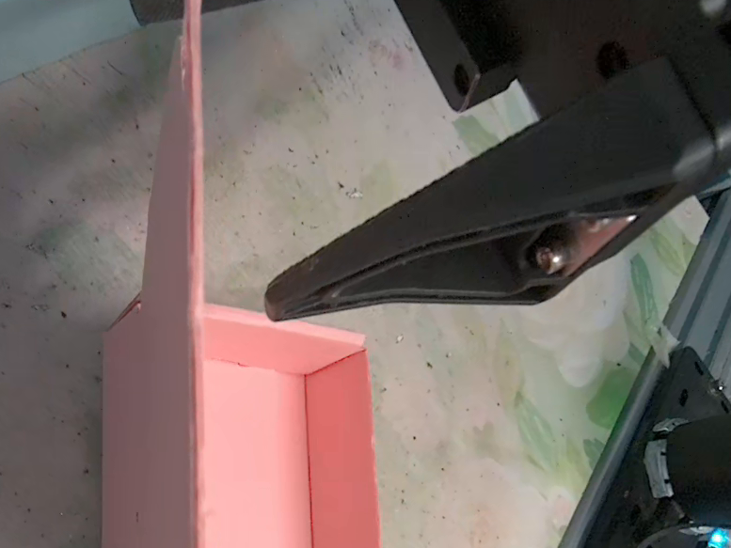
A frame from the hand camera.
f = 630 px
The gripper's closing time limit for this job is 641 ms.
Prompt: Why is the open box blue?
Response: The open box is pink, not blue.

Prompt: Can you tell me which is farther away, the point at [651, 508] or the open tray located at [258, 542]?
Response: point at [651, 508]

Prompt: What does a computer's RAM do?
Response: RAM temporarily holds the data and programs a computer is currently using.

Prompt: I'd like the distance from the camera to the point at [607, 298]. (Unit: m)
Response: 0.510

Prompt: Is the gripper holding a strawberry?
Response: No, there is no strawberry in the gripper.

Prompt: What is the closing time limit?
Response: The closing time limit is 641 ms.

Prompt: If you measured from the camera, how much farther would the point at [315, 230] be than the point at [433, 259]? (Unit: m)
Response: 0.185

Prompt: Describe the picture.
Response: A black gripper finger reaches over an open pink box on a pale surface with a faded green leaf pattern.

